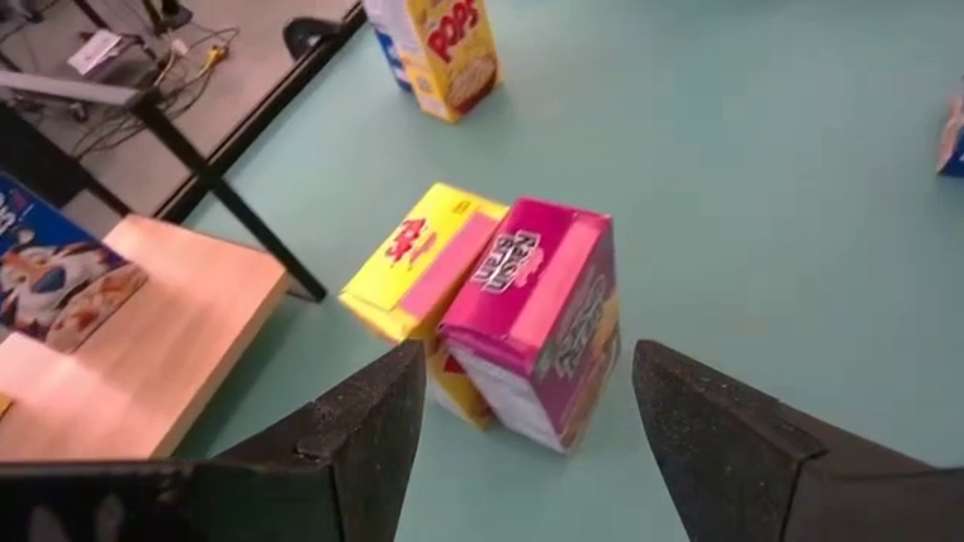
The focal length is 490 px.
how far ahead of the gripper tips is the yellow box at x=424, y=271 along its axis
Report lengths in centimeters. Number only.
9.1
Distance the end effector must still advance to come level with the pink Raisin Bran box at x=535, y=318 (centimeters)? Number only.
6.2
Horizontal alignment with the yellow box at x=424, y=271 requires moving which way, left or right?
left
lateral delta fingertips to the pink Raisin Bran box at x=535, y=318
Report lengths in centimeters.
right: 0.7
